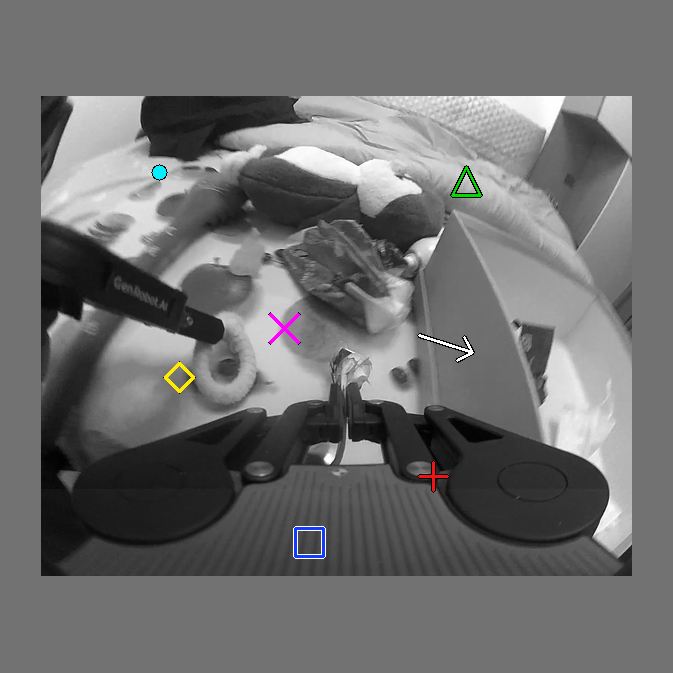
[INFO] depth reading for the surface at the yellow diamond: 20 cm
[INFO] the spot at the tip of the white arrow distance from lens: 18 cm
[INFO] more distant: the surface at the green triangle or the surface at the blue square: The surface at the green triangle
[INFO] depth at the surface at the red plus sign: 5 cm
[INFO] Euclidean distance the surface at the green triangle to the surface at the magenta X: 57 cm
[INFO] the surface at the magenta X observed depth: 26 cm
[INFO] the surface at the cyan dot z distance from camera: 43 cm
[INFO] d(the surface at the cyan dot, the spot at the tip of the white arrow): 65 cm
